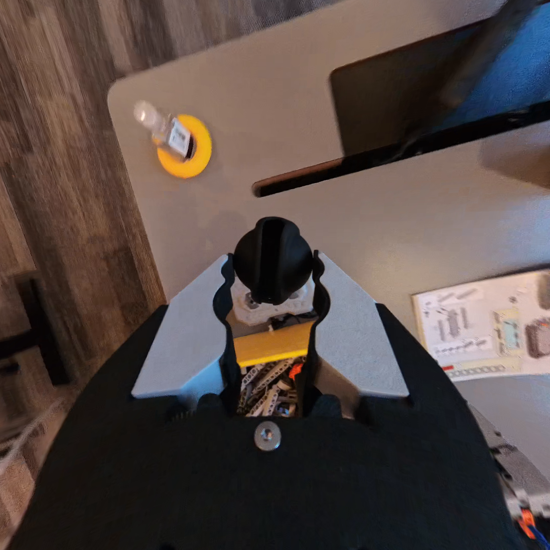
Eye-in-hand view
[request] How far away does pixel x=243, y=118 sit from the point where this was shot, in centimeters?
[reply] Approximately 27.9 cm.
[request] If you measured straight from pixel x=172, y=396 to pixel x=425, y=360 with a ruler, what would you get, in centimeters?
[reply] Approximately 7.4 cm.
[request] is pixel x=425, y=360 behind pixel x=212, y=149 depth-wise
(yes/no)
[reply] No.
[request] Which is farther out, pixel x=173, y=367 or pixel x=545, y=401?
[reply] Pixel x=545, y=401.
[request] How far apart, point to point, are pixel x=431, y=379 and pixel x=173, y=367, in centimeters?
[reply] Approximately 7.4 cm.
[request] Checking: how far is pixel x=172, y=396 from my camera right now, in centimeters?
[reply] Approximately 6.2 cm.
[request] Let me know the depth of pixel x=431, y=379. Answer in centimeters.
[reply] Approximately 6.5 cm.
